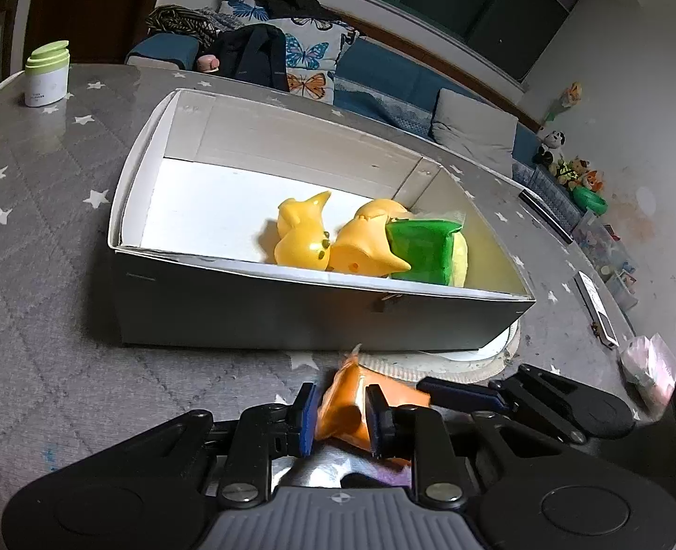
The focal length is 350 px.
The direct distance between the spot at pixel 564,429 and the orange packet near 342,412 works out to 12 centimetres.
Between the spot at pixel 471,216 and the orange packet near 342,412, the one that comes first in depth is the orange packet near 342,412.
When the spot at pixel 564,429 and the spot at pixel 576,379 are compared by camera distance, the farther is the spot at pixel 576,379.
